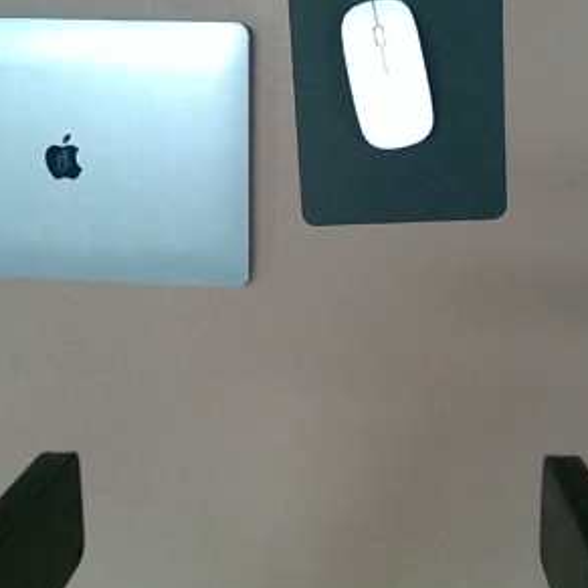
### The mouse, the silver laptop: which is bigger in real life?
silver laptop

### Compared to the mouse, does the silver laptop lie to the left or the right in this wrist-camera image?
left

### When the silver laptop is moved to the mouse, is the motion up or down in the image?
up

